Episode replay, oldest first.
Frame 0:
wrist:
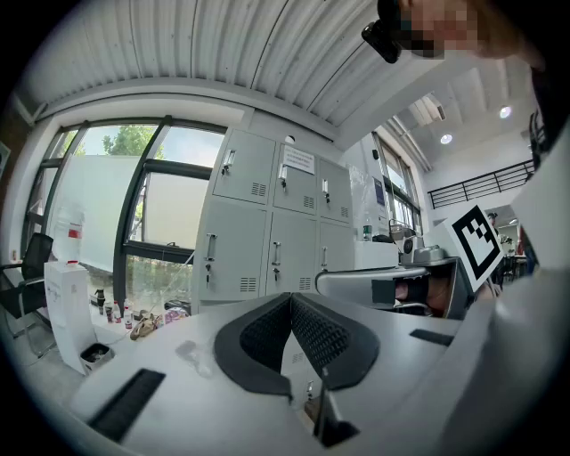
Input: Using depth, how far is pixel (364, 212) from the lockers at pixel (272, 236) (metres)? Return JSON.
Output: {"result_m": 0.764}
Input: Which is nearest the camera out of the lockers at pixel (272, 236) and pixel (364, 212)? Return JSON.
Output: {"result": "lockers at pixel (272, 236)"}
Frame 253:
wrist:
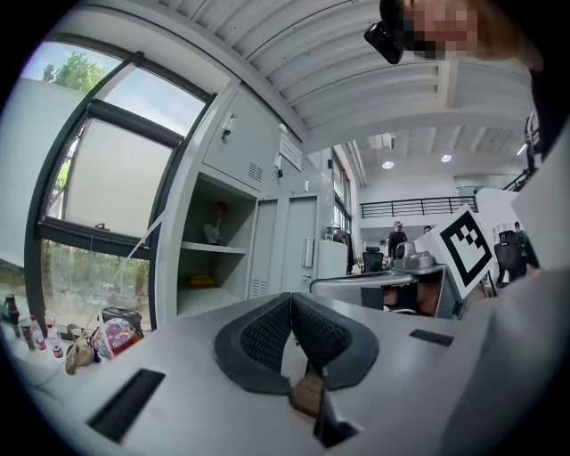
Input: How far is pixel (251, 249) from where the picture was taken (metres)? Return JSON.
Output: {"result_m": 0.489}
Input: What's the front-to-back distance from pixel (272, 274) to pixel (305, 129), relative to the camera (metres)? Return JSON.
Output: {"result_m": 1.227}
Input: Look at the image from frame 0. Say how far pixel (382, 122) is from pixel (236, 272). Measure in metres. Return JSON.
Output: {"result_m": 2.023}
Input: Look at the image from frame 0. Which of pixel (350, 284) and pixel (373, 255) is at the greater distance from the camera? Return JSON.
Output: {"result": "pixel (373, 255)"}
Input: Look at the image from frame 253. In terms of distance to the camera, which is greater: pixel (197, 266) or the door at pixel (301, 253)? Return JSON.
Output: {"result": "pixel (197, 266)"}
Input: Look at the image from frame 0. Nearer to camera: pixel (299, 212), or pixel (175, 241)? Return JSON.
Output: {"result": "pixel (299, 212)"}
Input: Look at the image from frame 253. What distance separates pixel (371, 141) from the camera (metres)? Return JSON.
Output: {"result_m": 3.937}
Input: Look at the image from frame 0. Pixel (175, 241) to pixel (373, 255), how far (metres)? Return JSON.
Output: {"result_m": 1.714}
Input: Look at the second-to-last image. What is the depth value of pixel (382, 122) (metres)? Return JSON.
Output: {"result_m": 1.130}
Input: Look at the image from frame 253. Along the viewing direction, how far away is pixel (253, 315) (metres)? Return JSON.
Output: {"result_m": 0.068}
